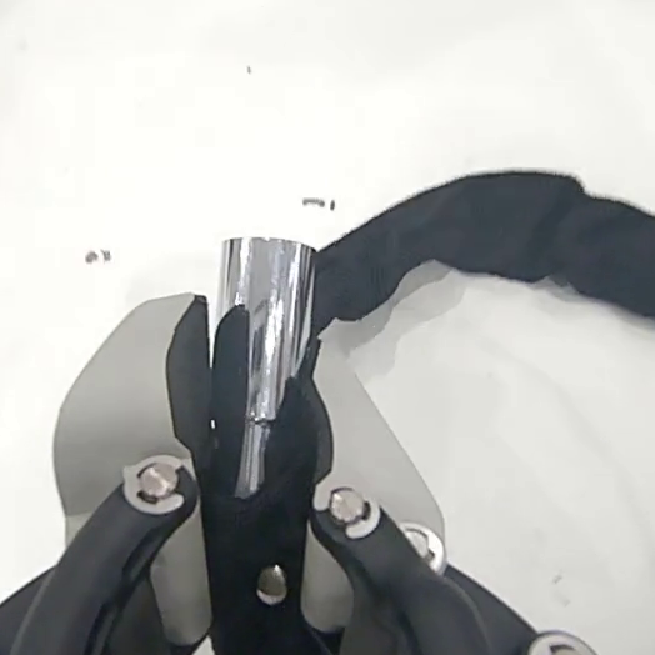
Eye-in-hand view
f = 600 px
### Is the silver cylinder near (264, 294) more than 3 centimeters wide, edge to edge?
no

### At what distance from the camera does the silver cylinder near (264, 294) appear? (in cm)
12.1 centimeters

